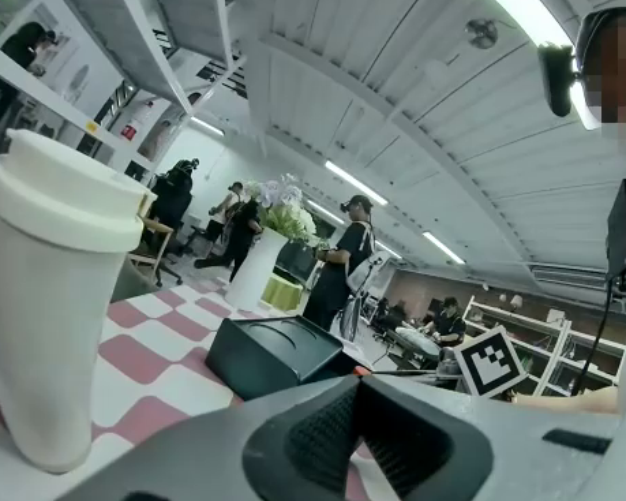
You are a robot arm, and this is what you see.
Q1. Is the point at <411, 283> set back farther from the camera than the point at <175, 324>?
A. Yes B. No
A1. A. Yes

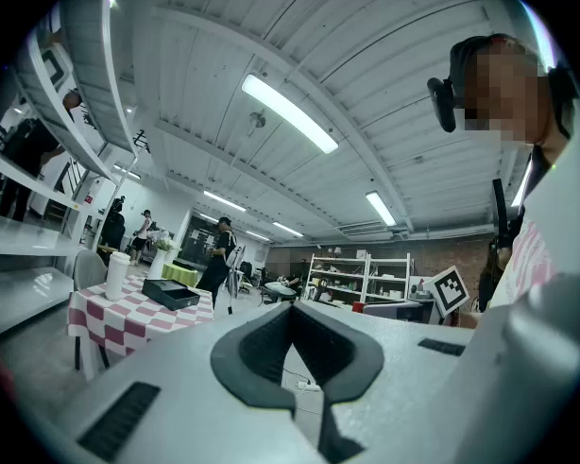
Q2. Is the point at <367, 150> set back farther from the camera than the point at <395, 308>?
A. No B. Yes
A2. B. Yes

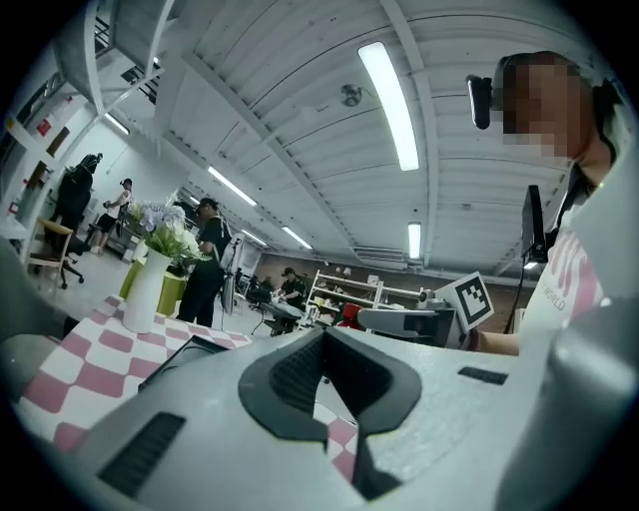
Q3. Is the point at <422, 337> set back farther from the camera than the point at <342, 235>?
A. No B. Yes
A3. A. No

